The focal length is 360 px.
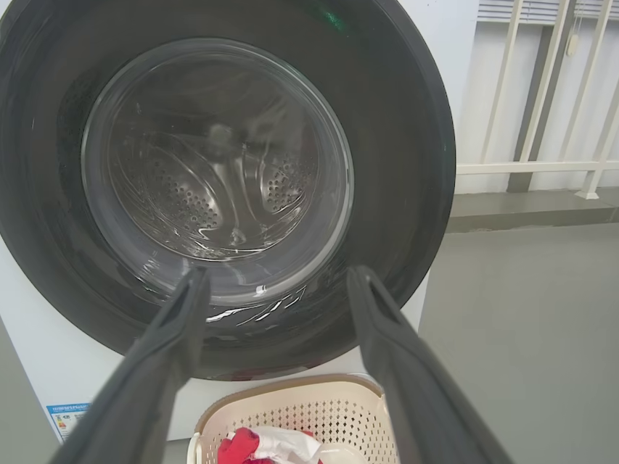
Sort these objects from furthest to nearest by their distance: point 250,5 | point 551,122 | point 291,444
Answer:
point 551,122
point 291,444
point 250,5

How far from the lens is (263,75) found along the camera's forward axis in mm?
368

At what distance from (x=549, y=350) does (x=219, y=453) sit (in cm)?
78.9

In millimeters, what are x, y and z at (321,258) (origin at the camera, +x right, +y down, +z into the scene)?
(16, 35, 470)

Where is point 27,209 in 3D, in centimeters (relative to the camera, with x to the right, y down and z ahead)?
(-30.1, -2.3, 34.8)

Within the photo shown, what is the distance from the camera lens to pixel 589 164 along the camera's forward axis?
1467 millimetres

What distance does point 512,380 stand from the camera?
769mm

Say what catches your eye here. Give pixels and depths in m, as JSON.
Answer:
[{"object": "perforated steel drum", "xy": [205, 183], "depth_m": 0.453}]

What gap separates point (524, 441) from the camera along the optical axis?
0.64 meters

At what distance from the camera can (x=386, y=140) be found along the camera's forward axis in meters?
0.38

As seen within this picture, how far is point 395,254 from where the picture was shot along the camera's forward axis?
16.68 inches

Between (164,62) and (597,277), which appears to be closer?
(164,62)

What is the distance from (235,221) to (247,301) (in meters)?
0.11

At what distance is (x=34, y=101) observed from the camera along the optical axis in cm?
30.7

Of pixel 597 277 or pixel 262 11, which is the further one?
pixel 597 277

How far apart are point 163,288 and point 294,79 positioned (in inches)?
11.96

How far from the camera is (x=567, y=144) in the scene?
56.21 inches

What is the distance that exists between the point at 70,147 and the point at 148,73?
11.6 cm
